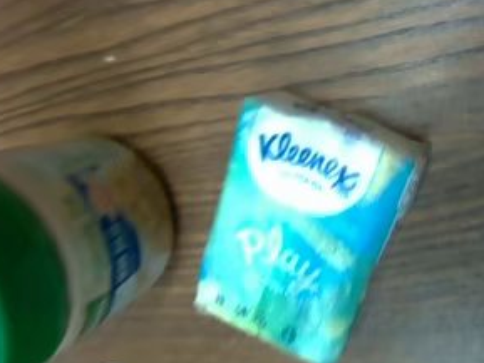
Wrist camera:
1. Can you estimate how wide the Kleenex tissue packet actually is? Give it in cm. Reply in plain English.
Somewhere near 4.8 centimeters.
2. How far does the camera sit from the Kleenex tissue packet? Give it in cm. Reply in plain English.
Roughly 14.7 centimeters from the viewpoint.
